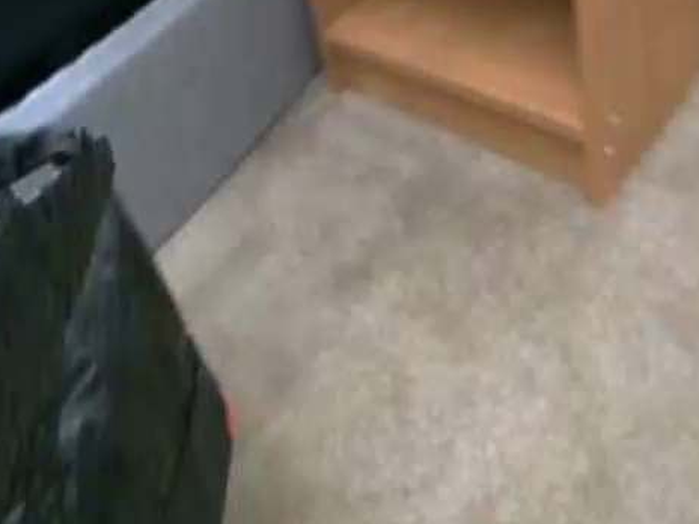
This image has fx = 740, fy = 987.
**What's the distance from my viewpoint to the spot at pixel (x=327, y=446)?**
approx. 63.0 centimetres

**Which is at less depth: the spot at pixel (x=311, y=271) or the spot at pixel (x=433, y=511)?**
the spot at pixel (x=433, y=511)

**In this picture, how far from the camera is the spot at pixel (x=333, y=396)?**
approx. 65.8 centimetres

**Camera distance of the spot at pixel (x=302, y=133)?**
approx. 92.3 centimetres

